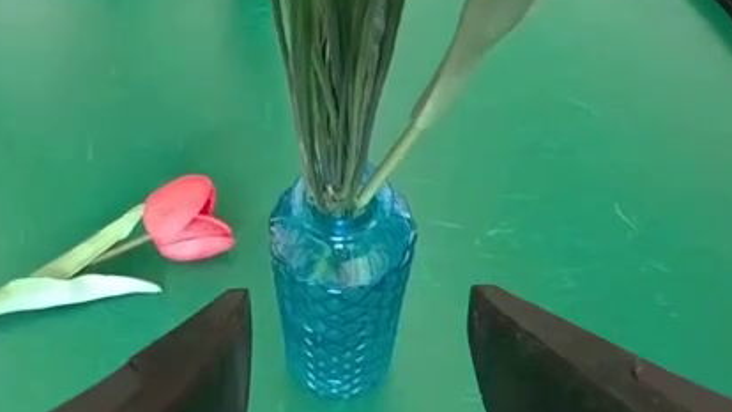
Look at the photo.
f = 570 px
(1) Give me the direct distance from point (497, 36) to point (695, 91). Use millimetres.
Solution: 363 millimetres
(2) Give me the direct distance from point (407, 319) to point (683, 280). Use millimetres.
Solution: 158 millimetres
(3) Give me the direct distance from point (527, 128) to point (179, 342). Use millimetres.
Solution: 366 millimetres
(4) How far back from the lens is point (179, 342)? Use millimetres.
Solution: 77 millimetres
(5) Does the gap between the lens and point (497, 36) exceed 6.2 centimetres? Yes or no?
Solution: yes
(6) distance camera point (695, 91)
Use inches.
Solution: 17 inches
